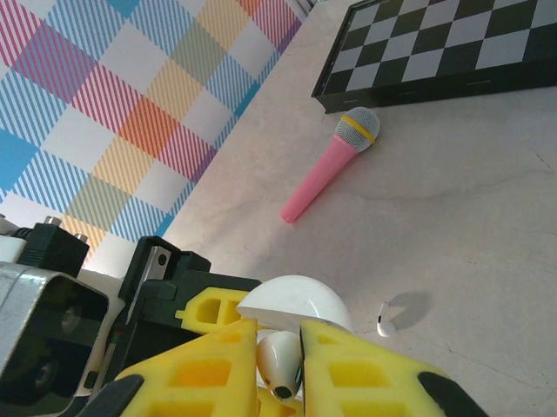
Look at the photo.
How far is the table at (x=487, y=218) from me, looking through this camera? It's 317 millimetres away.
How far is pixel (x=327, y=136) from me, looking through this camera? It's 505 millimetres away.
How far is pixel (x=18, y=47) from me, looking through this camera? It's 510 millimetres away.
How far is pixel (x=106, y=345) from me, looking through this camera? It's 154 millimetres away.
